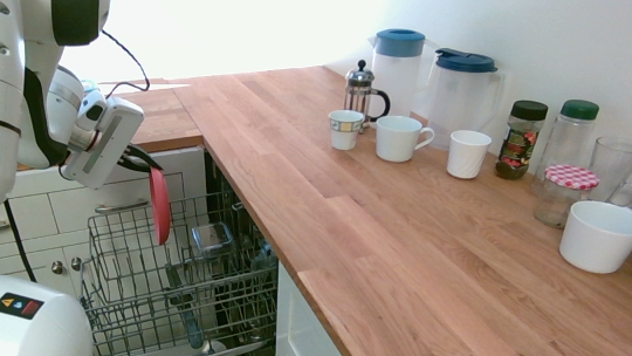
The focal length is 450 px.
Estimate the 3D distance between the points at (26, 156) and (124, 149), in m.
0.248
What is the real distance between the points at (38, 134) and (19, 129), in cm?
2.6
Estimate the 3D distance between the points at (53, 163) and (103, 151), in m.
0.186
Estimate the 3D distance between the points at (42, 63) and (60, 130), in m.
0.174
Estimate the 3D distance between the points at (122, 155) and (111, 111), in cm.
10.5
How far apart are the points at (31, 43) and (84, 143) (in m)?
0.334
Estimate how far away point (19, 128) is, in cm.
67.0
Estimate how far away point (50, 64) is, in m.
0.604
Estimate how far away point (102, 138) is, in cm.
91.9
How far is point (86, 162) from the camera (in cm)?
93.3
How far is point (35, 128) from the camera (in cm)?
66.7
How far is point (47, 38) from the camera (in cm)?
56.4
